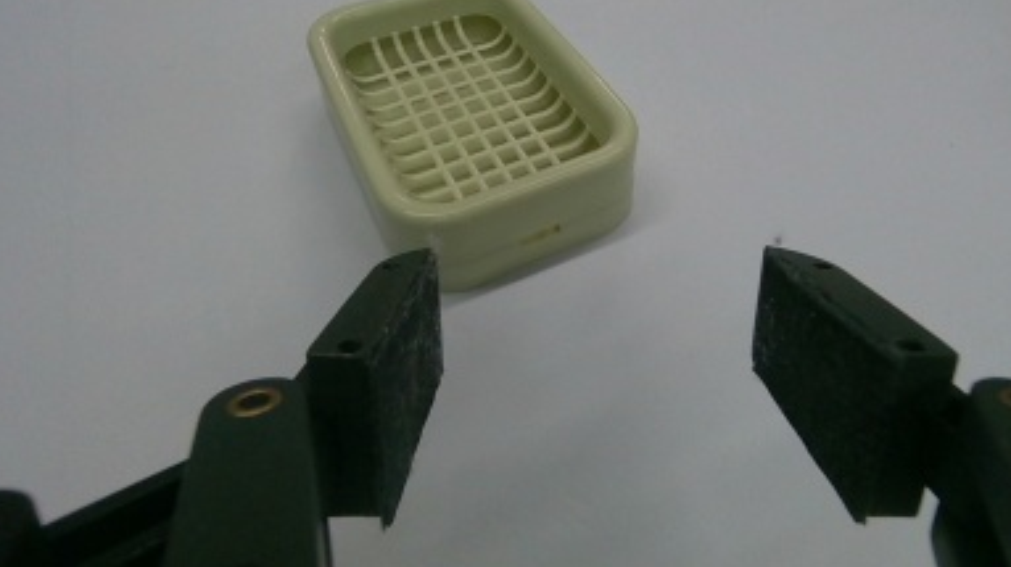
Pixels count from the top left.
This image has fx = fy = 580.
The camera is 15.3 cm above the table.
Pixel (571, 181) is 2.9 cm above the table.
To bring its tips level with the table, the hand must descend 5.7 cm.
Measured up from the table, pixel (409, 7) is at 2.9 cm.
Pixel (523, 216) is 2.3 cm above the table.
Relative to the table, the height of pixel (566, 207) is 2.0 cm.
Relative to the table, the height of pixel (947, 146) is 0.0 cm.
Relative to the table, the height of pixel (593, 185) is 2.5 cm.
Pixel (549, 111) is 1.8 cm above the table.
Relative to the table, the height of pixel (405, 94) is 1.7 cm.
